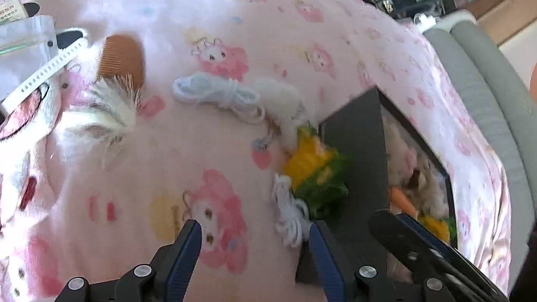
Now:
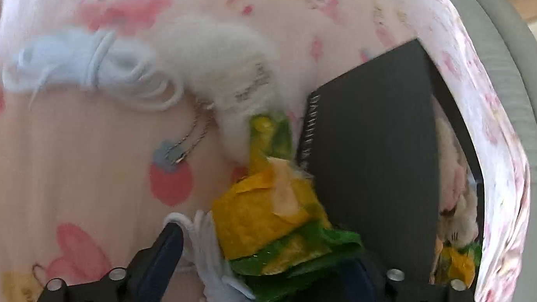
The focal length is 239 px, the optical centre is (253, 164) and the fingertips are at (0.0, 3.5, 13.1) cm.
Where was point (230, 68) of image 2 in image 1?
[288, 105]
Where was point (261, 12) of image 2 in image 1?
[291, 74]
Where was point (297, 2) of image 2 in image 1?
[309, 66]
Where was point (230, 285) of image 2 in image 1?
[296, 204]
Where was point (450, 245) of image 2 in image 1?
[424, 215]
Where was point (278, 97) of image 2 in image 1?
[308, 120]
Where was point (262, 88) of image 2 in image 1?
[302, 114]
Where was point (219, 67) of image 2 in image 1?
[283, 104]
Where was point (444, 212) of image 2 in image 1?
[406, 185]
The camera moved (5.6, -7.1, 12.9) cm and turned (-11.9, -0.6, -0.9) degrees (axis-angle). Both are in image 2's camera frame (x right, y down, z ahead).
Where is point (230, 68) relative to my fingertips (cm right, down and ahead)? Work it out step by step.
Match in image 1: (288, 105)
Lens distortion: small
With the camera's turn undone = (288, 105) rotated by (11.9, 0.6, 0.9) degrees = (295, 49)
Parallax in x = 295 - 230 = 65 px
Pixels from centre = 295 - 253 = 42 px
Depth = (focal length * move right - pixels from centre * move ahead) / parallax = (239 * 5.6 - 42 * 12.9) / 65 = (1338.4 - 541.8) / 65 = 796.6 / 65 = 12.3 cm
Right of the camera: about -1.3 cm
Down from the camera: about -5.2 cm
From the fingertips = (right, down, depth) - fingertips = (-1.3, -5.2, 12.3) - (0.0, 3.5, 13.1) = (-1.3, -8.7, -0.8) cm
Is that point where the fingertips would close? no
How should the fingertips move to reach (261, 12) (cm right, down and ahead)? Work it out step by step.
Match in image 1: (291, 74)
Lens distortion: too large to triangulate
Estimated depth: about 17.4 cm
Right of the camera: about 0.6 cm
Down from the camera: about -12.9 cm
From the fingertips = (right, down, depth) - fingertips = (0.6, -12.9, 17.4) - (0.0, 3.5, 13.1) = (0.6, -16.4, 4.3) cm
Is that point where the fingertips would close? no
